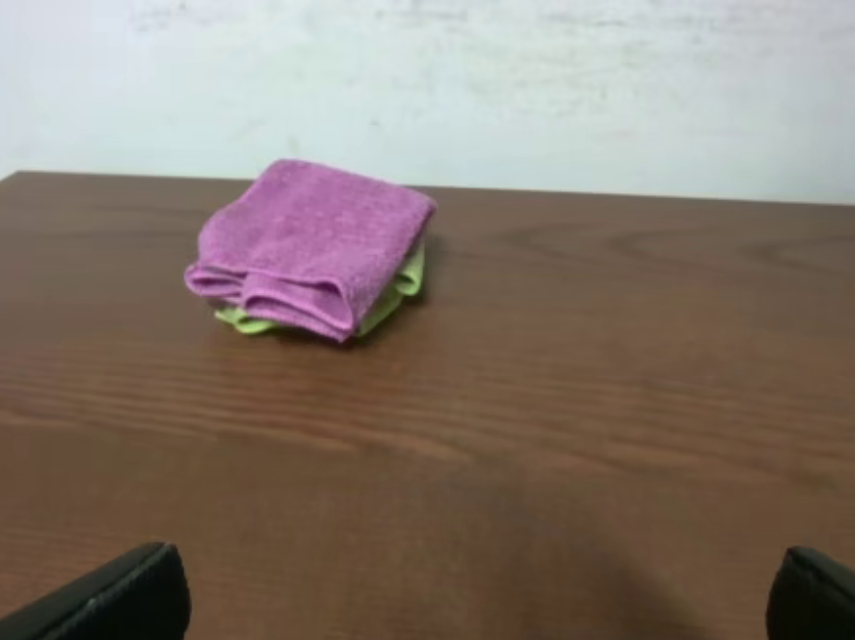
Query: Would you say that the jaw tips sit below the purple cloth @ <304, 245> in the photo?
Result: yes
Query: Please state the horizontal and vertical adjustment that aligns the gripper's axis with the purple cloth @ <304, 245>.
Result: 106 millimetres to the left and 42 millimetres down
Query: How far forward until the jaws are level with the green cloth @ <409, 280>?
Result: 327 millimetres
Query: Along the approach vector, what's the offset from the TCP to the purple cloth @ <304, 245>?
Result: 316 millimetres
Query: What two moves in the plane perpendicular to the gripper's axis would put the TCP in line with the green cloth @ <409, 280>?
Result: 42 millimetres to the left and 69 millimetres down
